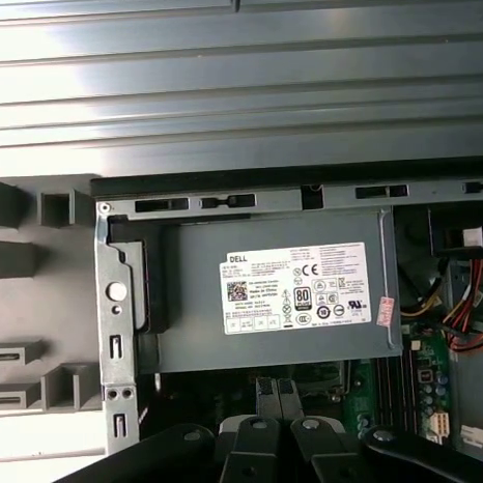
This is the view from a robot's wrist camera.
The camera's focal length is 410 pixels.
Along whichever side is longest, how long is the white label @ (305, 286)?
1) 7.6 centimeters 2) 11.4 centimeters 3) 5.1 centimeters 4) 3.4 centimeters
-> 1
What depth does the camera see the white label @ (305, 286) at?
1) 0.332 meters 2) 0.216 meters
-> 2
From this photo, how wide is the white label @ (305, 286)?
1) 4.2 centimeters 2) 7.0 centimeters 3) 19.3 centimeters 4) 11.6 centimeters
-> 1
